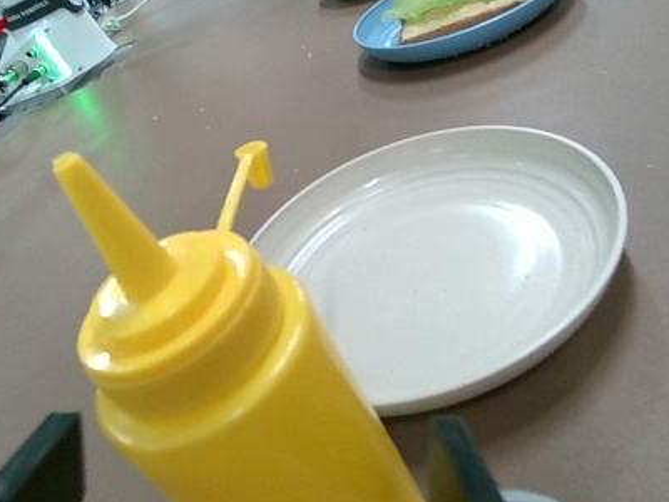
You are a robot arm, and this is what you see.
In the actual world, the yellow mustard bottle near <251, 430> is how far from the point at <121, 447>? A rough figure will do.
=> 2 cm.
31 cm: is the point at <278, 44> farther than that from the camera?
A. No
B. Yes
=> B
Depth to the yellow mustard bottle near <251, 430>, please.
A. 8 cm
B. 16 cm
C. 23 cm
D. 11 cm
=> D
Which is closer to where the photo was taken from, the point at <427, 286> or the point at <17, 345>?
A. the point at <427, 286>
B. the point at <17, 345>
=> A
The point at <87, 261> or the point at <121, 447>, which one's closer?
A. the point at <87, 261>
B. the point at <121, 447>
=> B
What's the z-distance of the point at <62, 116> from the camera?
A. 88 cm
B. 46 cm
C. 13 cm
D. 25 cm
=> A
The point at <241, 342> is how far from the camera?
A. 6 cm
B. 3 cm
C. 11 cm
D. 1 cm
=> C
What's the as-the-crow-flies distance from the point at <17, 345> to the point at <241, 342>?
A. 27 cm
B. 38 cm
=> B
